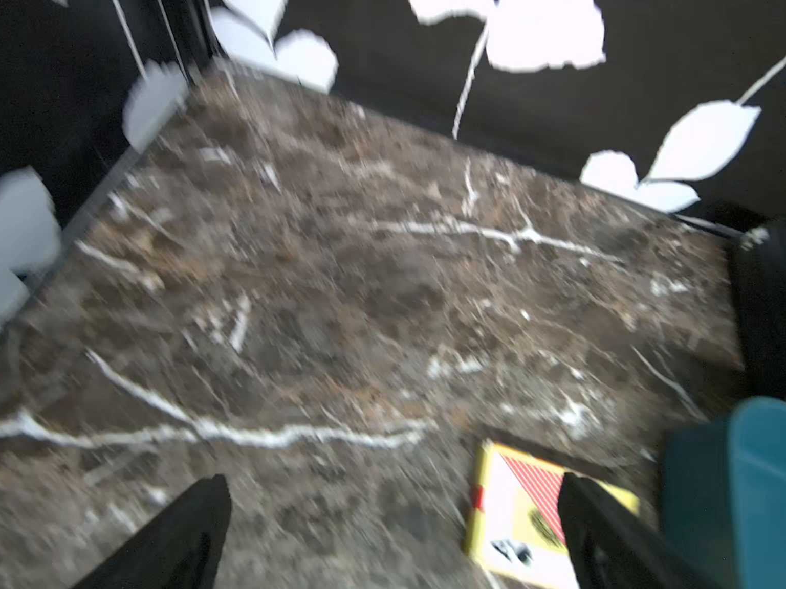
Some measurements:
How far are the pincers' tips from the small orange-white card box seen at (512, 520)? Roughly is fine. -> about 16 cm
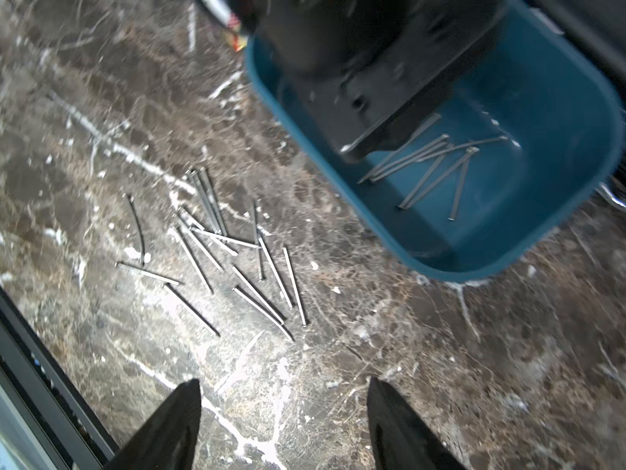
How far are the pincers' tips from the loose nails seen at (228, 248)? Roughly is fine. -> about 17 cm
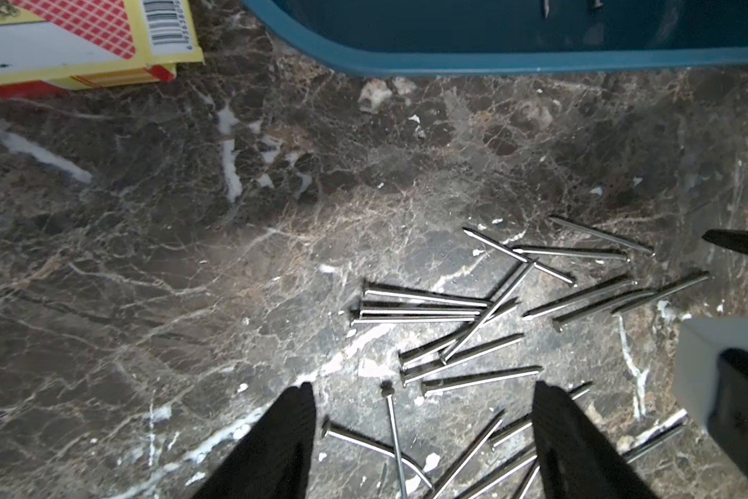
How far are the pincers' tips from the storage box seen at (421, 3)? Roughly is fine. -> about 16 cm
